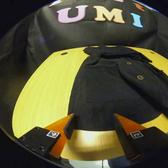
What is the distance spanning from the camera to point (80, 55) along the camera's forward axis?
39.2 centimetres

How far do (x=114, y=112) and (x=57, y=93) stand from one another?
152mm

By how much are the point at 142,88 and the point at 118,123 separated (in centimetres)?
11.9

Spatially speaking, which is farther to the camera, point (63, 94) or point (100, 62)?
point (100, 62)

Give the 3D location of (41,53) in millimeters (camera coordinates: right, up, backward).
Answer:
(-497, 375, -661)

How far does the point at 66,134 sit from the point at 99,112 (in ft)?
0.269

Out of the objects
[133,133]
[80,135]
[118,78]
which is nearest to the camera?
[133,133]

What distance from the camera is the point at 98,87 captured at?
183 mm

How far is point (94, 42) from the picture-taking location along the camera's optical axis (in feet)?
2.020

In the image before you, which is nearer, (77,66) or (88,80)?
(88,80)

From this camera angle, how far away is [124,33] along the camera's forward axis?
0.509 meters

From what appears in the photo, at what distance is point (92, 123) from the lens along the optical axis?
121 mm

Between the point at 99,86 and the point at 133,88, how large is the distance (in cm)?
9.2

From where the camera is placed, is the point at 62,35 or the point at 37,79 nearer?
the point at 37,79

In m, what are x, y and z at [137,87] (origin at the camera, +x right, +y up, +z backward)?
(0.133, -0.010, -0.151)

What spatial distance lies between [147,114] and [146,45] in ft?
3.070

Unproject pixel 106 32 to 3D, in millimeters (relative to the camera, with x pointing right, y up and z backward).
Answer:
(193, 575, -531)

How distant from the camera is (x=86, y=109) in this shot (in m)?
0.145

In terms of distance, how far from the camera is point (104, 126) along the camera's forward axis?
113mm

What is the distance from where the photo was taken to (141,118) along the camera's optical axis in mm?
101

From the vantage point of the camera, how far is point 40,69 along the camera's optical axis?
337 millimetres

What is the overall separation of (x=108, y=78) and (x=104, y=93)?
0.059 meters

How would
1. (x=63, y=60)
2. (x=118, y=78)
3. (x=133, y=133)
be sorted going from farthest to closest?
1. (x=63, y=60)
2. (x=118, y=78)
3. (x=133, y=133)
